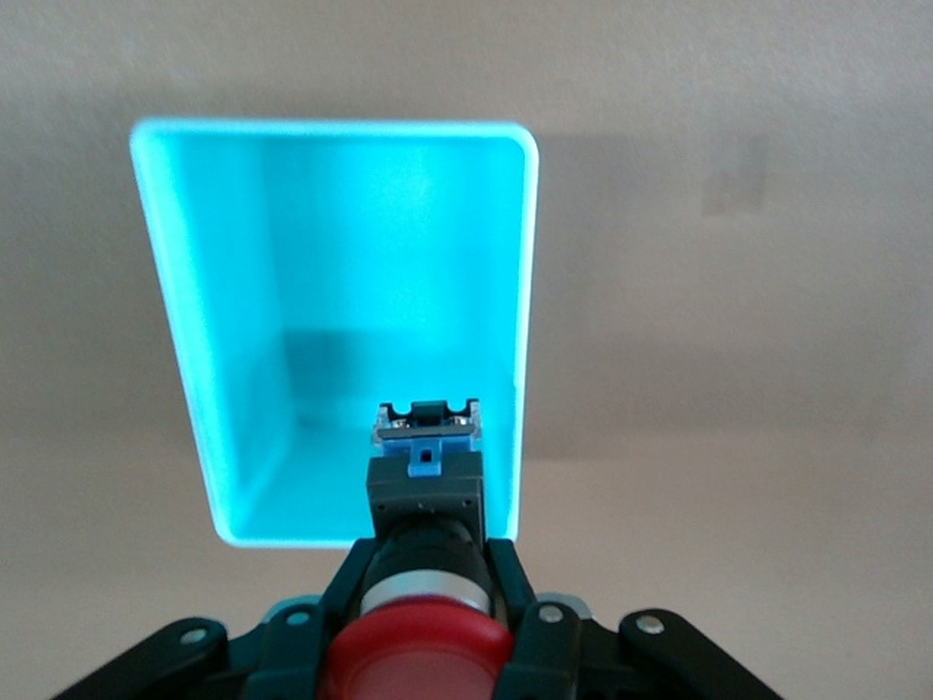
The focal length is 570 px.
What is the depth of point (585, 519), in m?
0.290
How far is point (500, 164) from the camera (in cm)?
21.7
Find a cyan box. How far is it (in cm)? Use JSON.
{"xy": [344, 261], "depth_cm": 23.5}
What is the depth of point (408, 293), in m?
0.241
